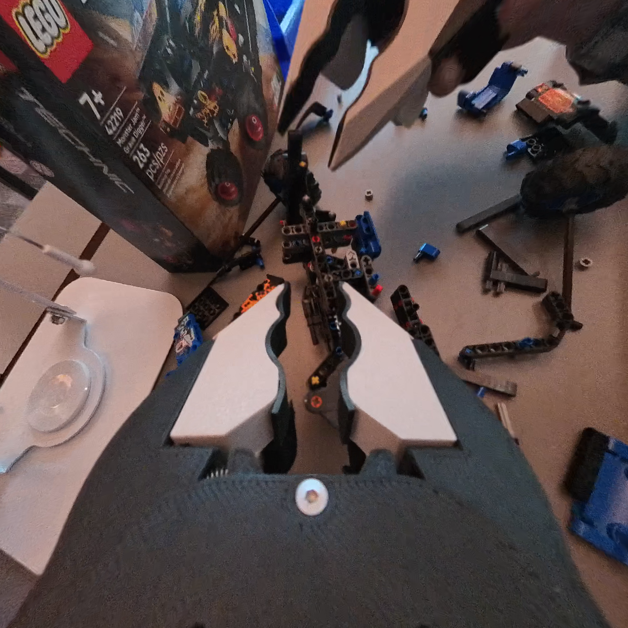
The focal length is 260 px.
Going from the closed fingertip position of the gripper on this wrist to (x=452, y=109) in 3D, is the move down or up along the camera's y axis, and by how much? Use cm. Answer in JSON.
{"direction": "up", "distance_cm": 19.4}

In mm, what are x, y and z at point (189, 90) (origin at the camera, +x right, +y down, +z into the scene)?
(-87, -156, 184)

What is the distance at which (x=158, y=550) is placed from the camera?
1.69 inches

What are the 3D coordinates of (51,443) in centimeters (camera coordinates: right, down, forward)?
(-21.9, 10.8, 22.0)

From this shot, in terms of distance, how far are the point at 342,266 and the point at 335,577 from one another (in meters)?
0.154

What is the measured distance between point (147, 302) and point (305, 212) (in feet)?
0.621

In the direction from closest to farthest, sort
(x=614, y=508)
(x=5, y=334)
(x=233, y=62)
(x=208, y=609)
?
(x=208, y=609), (x=614, y=508), (x=233, y=62), (x=5, y=334)

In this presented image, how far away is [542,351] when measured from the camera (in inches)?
6.63

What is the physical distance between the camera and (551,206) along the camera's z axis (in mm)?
186

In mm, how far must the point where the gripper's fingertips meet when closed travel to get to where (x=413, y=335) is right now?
79

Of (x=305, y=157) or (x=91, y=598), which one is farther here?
(x=305, y=157)

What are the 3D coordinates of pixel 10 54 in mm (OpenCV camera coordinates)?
(-119, -102, 104)

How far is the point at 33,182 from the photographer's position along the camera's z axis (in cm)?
175.0

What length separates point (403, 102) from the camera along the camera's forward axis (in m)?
0.137

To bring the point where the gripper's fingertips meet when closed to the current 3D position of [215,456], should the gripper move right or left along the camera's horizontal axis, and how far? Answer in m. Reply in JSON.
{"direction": "left", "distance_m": 0.023}

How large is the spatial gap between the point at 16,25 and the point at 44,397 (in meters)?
0.260

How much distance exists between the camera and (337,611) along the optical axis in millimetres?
37

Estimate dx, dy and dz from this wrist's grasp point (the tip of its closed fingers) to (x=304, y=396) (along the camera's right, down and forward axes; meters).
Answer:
(-0.008, 0.078, 0.047)

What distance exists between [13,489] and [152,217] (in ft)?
0.834

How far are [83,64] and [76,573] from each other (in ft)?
0.631

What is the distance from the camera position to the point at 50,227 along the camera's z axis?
13.51 inches

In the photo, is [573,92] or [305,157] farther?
[573,92]

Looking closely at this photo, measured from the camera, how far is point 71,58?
0.119 metres

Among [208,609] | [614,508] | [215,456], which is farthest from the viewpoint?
[614,508]

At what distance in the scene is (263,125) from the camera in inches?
11.24

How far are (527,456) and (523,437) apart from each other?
11mm

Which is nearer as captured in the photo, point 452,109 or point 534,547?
point 534,547
